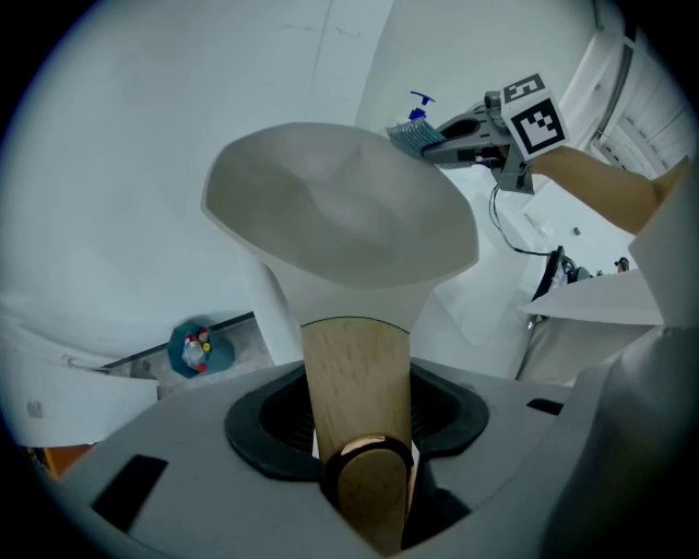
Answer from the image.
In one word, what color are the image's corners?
Black
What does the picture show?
A fisheye view from a gripper holding a large pale scoop-like object with a wood-look handle, while another gripper holds a brush against its rim in a white room.
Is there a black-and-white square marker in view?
Yes, at the upper right.
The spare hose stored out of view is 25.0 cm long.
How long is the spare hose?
The spare hose is 25.0 cm long.
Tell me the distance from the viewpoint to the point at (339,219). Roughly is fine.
Roughly 0.23m.
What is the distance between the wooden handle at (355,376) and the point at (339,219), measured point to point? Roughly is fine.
Roughly 0.21m.
